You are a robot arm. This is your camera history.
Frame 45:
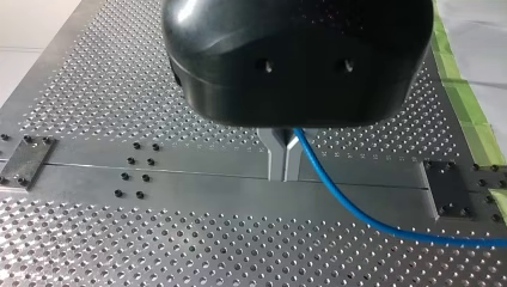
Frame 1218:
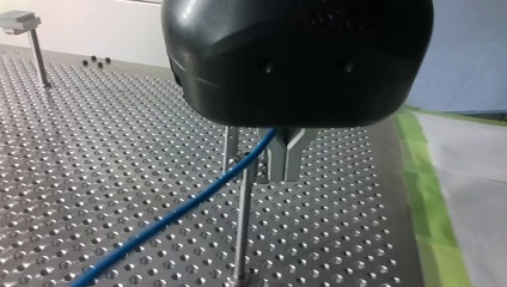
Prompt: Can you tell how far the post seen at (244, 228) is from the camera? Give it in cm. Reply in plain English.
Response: Its depth is about 26.6 centimeters.

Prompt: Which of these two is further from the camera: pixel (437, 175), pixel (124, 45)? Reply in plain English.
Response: My answer is pixel (124, 45).

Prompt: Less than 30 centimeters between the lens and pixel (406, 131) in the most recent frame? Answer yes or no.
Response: no

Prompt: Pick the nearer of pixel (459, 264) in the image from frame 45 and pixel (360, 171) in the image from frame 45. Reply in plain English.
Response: Looks like pixel (459, 264) in the image from frame 45.

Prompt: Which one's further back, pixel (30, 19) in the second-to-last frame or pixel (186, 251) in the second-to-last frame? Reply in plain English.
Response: Pixel (30, 19) in the second-to-last frame is the farther one.

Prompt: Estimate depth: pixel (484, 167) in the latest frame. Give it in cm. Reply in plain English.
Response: Looks like 50.0 centimeters.

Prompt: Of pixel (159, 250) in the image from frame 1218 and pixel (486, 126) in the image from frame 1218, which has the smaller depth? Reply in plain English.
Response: Pixel (159, 250) in the image from frame 1218 is closer.

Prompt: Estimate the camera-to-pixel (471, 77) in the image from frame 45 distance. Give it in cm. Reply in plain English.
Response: Around 71.1 centimeters.

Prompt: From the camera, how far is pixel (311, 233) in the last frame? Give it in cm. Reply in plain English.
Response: I'd say 35.1 centimeters.

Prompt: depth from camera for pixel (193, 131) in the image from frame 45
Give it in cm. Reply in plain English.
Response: Close to 60.0 centimeters.

